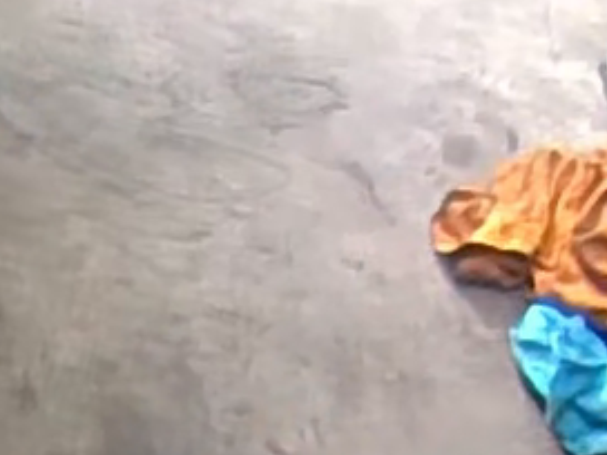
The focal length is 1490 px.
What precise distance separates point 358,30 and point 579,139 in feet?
0.645

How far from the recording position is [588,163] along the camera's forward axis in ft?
3.425

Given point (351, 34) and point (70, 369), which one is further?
point (351, 34)

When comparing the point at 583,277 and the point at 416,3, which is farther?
the point at 416,3

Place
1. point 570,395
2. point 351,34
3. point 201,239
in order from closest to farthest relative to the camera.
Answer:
point 570,395
point 201,239
point 351,34

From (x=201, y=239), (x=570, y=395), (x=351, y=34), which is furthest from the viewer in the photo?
(x=351, y=34)

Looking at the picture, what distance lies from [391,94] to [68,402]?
35.5 cm

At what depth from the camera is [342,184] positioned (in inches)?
43.53

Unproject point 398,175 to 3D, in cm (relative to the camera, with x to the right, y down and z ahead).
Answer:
(7.1, -3.9, 110.9)

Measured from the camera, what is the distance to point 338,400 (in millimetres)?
982

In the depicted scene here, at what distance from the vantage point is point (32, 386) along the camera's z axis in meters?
0.987

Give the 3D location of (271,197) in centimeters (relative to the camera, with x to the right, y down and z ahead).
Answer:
(-2.4, -2.2, 109.5)

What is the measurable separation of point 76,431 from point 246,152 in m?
0.259

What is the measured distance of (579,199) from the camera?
3.398ft

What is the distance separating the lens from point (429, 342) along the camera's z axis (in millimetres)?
1014

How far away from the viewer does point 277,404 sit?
98.0cm

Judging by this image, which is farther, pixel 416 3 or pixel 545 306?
pixel 416 3

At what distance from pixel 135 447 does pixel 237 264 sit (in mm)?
161

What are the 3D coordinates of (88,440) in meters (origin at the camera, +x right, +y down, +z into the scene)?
(-0.137, 0.136, 0.967)

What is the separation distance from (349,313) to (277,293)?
5.3cm

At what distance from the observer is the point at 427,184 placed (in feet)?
3.627

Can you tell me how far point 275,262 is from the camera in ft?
3.482

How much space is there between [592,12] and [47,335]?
0.516 meters
